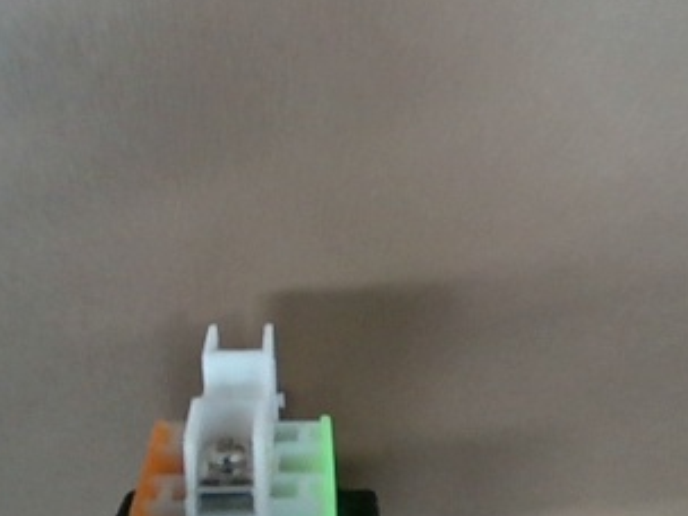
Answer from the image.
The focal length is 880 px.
Question: depth of the button near 236,508
Answer: About 4.5 in from the camera.

Question: Using depth, how far is the spot at 637,478 from the button near 236,508?
Answer: The distance is about 3.2 in.

Question: Judging from the image, how far is the spot at 392,139 from the spot at 254,415?
Answer: Around 1.8 in, point to point.

Question: Tell me the distance between the spot at 419,155 and the spot at 155,35.
Answer: They're about 1.7 in apart.

Question: Along the viewing direction, how far away is the spot at 392,139?
Answer: Depth: 5.3 in.

Question: How far back from the lens is the spot at 155,35?
Answer: About 5.1 in.

Question: Depth ordering question: the spot at 254,415 in front of the spot at 342,510 relative to the camera? Return a boolean.
Answer: True

Question: Which one is more in the foreground, the spot at 209,73 or the spot at 637,478?
Answer: The spot at 209,73 is nearer.

